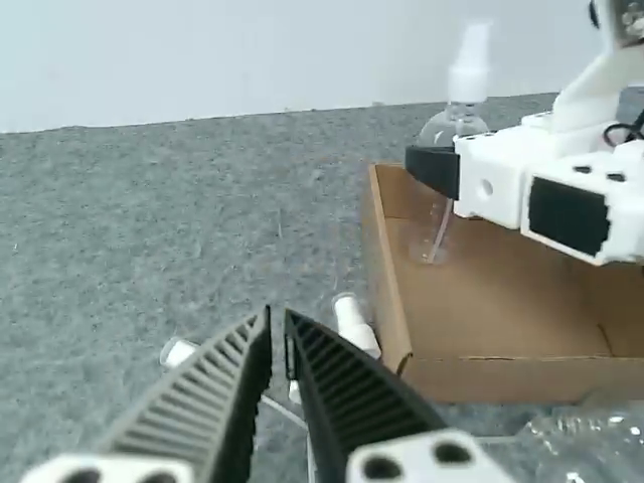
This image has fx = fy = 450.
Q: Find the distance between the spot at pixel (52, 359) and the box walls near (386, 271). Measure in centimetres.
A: 20.1 cm
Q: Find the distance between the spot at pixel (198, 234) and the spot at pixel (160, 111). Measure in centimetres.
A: 17.6 cm
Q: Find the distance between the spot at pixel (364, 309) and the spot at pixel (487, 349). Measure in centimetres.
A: 8.0 cm
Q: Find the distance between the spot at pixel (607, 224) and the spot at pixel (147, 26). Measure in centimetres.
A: 39.0 cm
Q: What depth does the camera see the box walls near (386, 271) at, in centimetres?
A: 25.5 cm
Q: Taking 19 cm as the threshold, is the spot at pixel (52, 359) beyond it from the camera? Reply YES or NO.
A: YES
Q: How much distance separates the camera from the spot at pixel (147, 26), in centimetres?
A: 39.7 cm
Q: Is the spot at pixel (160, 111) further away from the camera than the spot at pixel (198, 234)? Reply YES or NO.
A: YES
